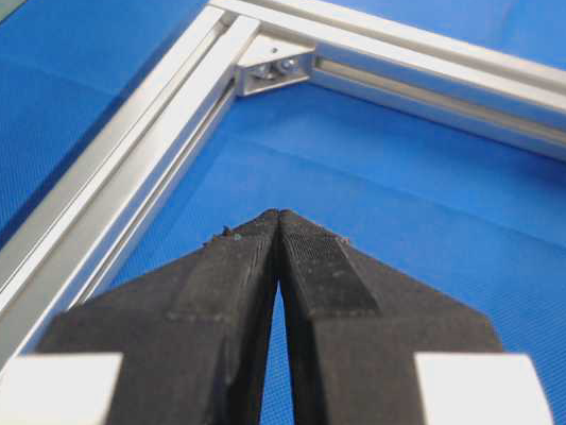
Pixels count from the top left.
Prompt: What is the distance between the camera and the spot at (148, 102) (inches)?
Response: Roughly 11.1 inches.

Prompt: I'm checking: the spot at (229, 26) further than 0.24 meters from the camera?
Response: Yes.

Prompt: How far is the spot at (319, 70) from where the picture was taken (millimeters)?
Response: Roughly 325 millimeters.

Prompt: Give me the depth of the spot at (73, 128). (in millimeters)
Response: Roughly 307 millimeters.

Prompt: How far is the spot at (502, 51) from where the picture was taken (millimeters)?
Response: Roughly 365 millimeters.

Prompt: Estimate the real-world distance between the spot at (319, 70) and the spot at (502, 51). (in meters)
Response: Roughly 0.110 meters.

